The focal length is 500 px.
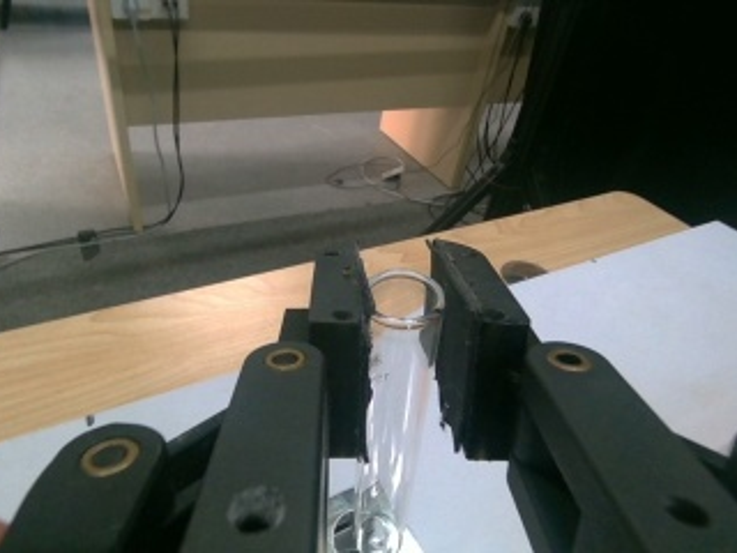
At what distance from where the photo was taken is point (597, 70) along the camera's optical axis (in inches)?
51.71

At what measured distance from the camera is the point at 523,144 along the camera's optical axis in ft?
4.767

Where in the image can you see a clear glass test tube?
(394,399)

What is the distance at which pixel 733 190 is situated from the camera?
110.8cm

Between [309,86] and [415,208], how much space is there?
0.590 m

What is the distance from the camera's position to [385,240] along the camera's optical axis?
1665 millimetres

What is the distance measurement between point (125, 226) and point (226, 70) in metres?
0.588

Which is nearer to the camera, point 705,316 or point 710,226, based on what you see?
point 705,316

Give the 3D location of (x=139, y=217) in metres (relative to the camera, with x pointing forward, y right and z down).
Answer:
(1.509, -0.711, -0.182)

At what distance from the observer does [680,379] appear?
34.4 cm

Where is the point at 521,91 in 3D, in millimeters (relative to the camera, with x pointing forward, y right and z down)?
(1788, 540, -657)

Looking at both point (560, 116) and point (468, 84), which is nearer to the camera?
point (560, 116)

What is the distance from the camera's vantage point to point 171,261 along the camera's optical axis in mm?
1430

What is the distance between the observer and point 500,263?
17.82 inches

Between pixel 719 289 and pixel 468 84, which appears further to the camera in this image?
pixel 468 84

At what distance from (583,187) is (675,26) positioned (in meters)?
0.432

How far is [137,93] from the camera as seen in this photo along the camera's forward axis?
50.46 inches

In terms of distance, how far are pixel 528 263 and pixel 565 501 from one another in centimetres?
40.8
